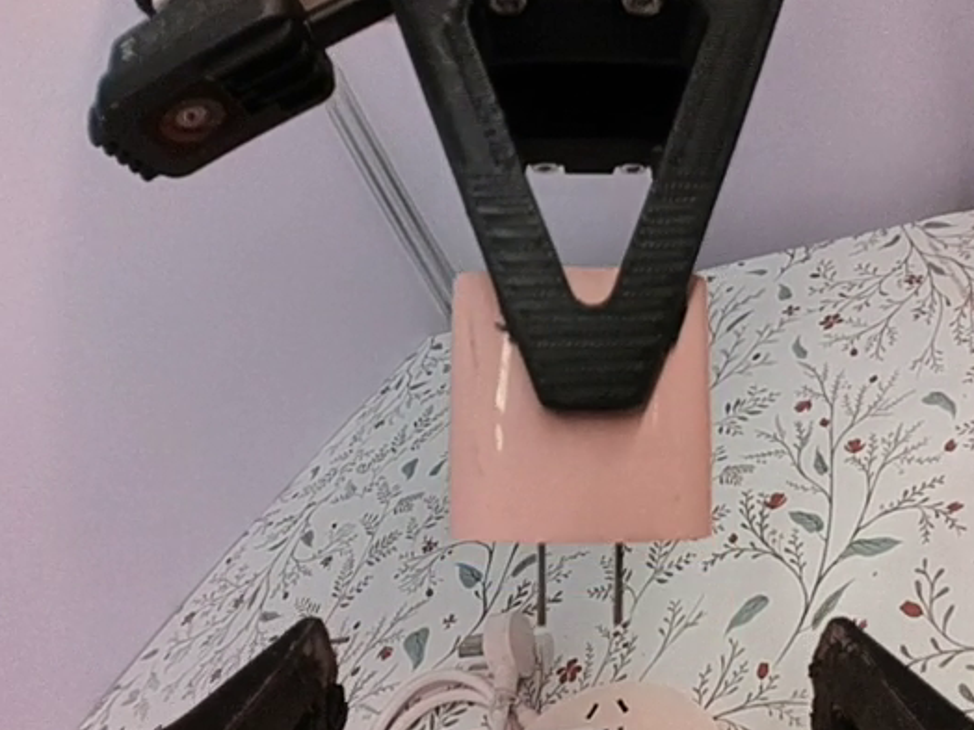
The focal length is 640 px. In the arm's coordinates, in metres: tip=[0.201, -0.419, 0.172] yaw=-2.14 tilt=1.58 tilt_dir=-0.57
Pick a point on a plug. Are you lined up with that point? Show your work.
Plug: pixel (579, 467)
Going straight down, the gripper lands: below the picture
Offset right in the picture ~ 0.013 m
Offset up in the picture ~ 0.011 m
Picture right, in the arm's axes = (cos(yaw), sin(yaw)) = (cos(-2.14), sin(-2.14)) = (-0.539, -0.842)
Picture up, in the arm's axes = (-sin(yaw), cos(yaw)) = (0.842, -0.539)
Move = offset right * picture right + offset up * picture up = 0.013 * (-0.539, -0.842) + 0.011 * (0.842, -0.539) = (0.002, -0.017) m
Goal = tip + move = (0.201, -0.419) + (0.002, -0.017) = (0.203, -0.436) m
Distance to move = sqrt(0.002**2 + (-0.017)**2) = 0.017 m
Lined up (within 0.02 m)? 0.017 < 0.02, so yes
